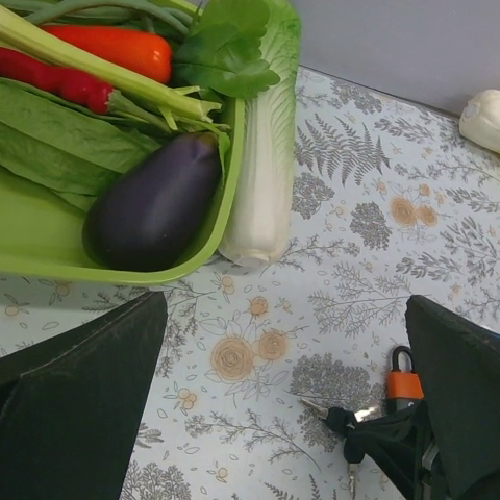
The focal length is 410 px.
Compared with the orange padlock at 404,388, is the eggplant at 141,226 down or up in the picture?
up
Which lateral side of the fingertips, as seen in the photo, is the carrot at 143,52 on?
left
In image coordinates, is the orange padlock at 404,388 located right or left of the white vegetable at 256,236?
right
